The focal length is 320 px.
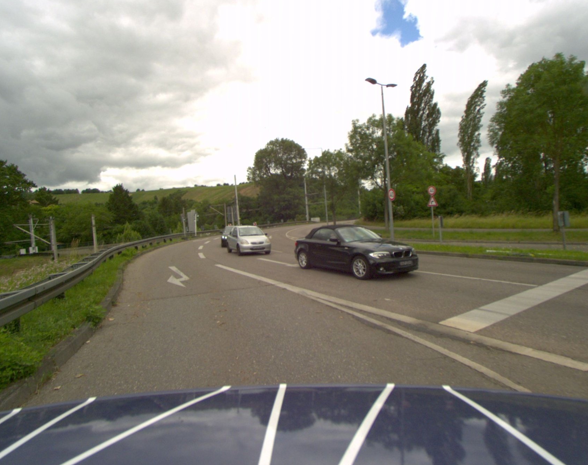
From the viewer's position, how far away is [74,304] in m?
6.47

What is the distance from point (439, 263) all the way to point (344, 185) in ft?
77.6

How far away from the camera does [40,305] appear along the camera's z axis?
4.74 metres

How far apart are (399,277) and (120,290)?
25.0 feet

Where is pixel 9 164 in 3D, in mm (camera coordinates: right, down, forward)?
(-58190, -13926, 62908)

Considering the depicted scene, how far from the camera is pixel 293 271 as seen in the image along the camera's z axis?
35.0 feet

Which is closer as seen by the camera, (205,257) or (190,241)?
(205,257)

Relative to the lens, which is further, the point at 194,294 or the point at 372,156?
the point at 372,156

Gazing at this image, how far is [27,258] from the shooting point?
4879 centimetres

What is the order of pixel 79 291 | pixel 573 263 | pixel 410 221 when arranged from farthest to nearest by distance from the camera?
pixel 410 221 → pixel 573 263 → pixel 79 291

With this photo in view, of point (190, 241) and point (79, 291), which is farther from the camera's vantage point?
point (190, 241)

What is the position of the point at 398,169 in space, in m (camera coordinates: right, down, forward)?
(8.31, -5.03, 25.62)

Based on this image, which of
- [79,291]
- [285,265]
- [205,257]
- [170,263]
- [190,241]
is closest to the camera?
[79,291]

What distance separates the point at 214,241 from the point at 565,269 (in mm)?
24997

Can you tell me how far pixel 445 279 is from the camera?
857 centimetres

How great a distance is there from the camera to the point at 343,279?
29.2 feet

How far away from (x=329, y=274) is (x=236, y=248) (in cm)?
754

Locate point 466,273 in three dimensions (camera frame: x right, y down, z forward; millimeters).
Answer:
(4938, 1161, 9338)

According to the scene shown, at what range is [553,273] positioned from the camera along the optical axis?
890cm

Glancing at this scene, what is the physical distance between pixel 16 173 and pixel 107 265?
75849 mm

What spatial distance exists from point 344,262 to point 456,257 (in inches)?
232

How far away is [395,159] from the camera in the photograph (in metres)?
25.5

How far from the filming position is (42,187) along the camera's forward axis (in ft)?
216
